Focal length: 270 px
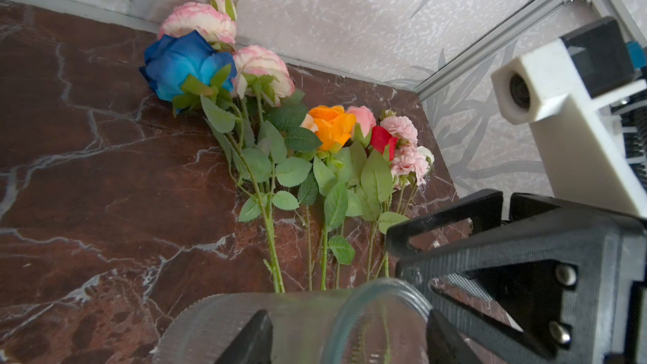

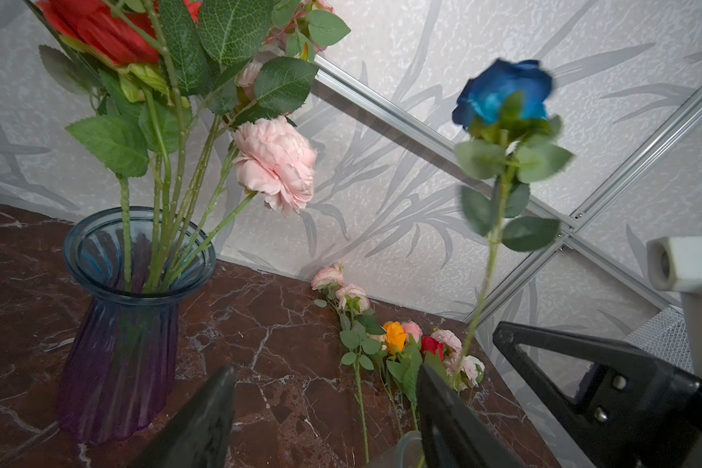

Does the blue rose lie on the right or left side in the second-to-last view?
left
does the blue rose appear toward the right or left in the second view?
right
